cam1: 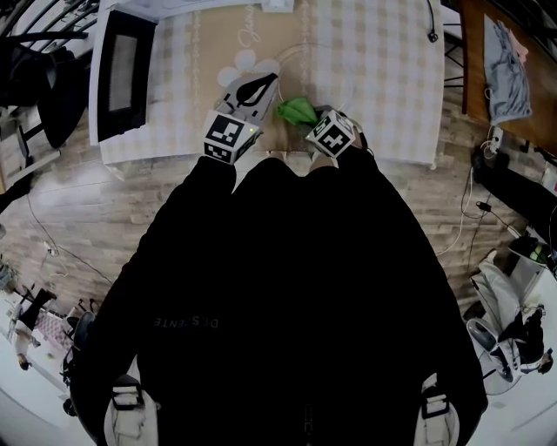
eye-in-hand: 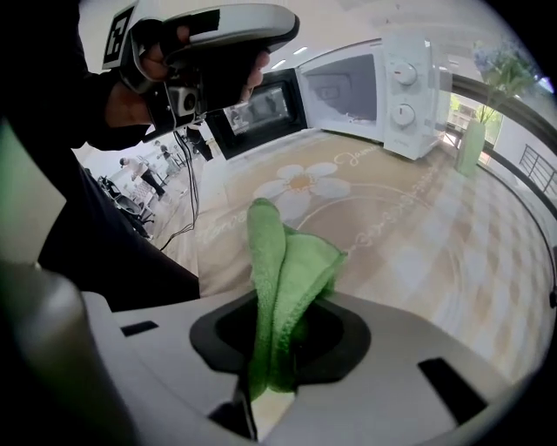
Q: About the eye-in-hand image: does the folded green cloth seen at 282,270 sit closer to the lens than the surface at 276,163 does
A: yes
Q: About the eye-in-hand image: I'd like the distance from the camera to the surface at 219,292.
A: roughly 0.143 metres
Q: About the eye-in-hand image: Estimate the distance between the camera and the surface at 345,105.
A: roughly 0.439 metres
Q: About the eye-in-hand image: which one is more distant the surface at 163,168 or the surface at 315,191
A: the surface at 163,168
